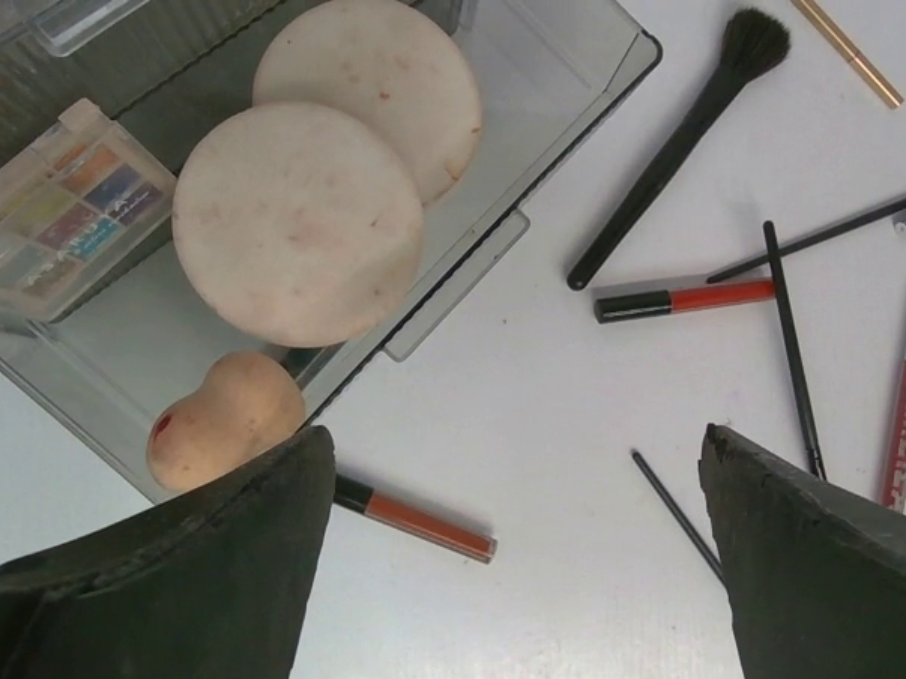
If you ran np.flipud on the photo, which side would the red lip tube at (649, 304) appear on, right or left? Format: JSON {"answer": "right"}
Annotating this image, I draw a line starting at the red lip tube and ending at the gripper. Does it head left or right? Format: JSON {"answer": "left"}
